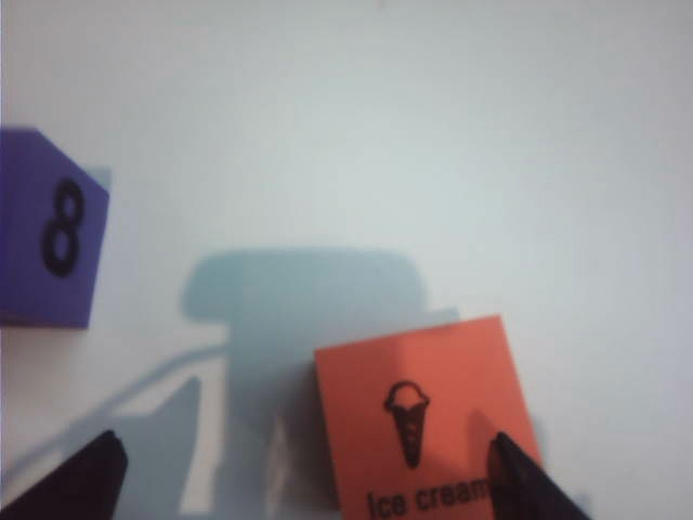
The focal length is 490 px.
Camera-to-spot at pixel x=392, y=64 range? Answer: 0.207 m
Could you check if the spot at pixel x=439, y=141 is closer to the camera than 0.1 m? Answer: no
Which is nearer to us in this shot, the spot at pixel x=500, y=66 or the spot at pixel x=436, y=423? Answer: the spot at pixel x=436, y=423
